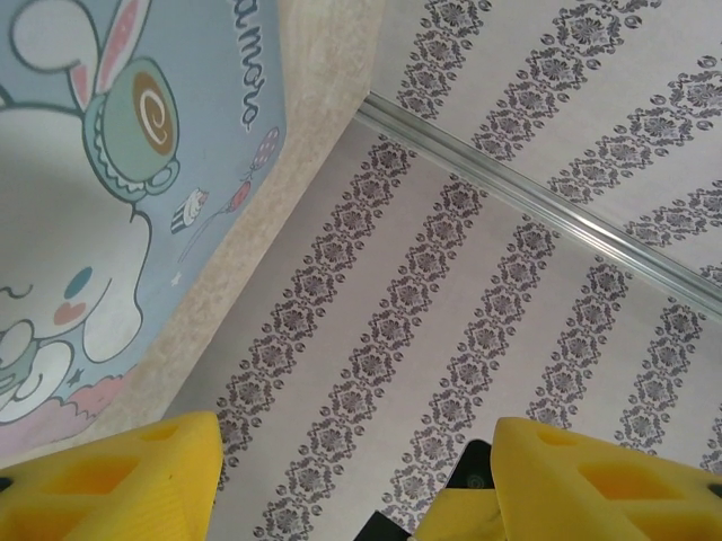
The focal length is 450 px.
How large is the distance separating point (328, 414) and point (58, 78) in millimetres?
611

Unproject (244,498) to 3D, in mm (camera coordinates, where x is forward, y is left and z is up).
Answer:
(598, 148, -305)

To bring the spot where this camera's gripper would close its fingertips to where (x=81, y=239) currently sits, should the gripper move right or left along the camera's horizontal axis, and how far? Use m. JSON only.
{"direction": "left", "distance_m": 0.056}

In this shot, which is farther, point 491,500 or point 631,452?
point 491,500

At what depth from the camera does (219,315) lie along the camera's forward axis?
1.759 feet

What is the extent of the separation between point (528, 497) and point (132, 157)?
99 mm

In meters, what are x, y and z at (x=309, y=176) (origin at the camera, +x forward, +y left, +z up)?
(0.590, 0.058, 0.130)

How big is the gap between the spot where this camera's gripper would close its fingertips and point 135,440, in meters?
0.043

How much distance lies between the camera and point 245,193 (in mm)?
164

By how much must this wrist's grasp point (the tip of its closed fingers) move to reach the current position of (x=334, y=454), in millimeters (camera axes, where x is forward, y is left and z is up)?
(527, 28, -219)

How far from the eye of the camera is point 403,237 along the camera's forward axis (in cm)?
69.7

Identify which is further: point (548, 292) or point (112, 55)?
point (548, 292)

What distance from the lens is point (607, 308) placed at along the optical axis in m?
0.703

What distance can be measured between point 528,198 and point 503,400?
1.047 feet

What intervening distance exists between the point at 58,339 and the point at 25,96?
61mm

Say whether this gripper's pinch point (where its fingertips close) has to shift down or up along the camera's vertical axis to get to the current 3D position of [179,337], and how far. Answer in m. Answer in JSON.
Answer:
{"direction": "down", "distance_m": 0.028}

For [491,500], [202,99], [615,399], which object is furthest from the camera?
[615,399]

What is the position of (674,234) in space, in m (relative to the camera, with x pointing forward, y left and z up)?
(0.645, -0.471, 0.058)

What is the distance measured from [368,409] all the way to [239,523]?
0.228m

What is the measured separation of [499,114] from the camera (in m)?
0.612

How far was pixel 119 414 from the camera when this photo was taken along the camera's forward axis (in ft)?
1.279

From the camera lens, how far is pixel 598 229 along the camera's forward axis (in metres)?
0.700

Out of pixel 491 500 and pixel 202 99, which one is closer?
pixel 202 99

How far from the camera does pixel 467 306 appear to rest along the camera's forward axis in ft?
2.242

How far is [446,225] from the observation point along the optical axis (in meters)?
0.707

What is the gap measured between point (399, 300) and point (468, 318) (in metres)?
0.109

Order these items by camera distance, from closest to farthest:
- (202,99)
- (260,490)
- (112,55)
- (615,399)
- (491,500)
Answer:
(112,55), (202,99), (491,500), (260,490), (615,399)
